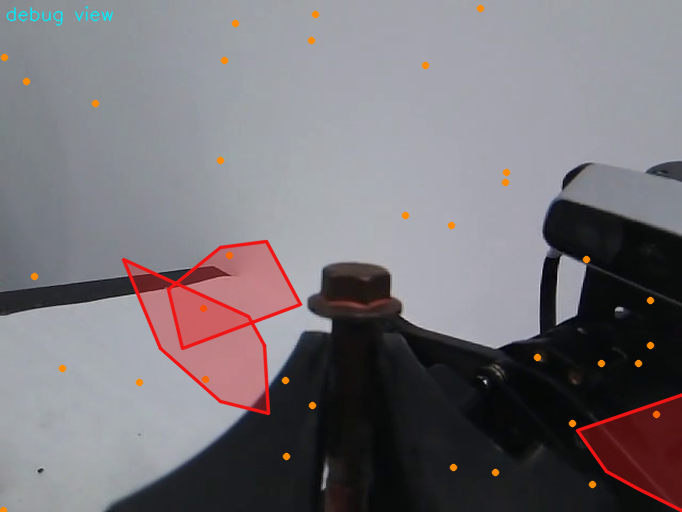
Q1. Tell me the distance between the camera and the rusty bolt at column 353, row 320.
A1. It's 11 centimetres away.

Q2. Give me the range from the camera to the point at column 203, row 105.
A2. It's roughly 88 centimetres from the lens.

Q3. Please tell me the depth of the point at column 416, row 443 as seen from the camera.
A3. Estimated at 7 centimetres.

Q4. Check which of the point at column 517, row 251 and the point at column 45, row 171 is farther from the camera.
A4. The point at column 45, row 171 sits farther back.

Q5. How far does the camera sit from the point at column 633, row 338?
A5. The depth is 17 centimetres.

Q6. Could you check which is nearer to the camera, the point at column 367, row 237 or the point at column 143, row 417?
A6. Pretty sure it's the point at column 143, row 417.

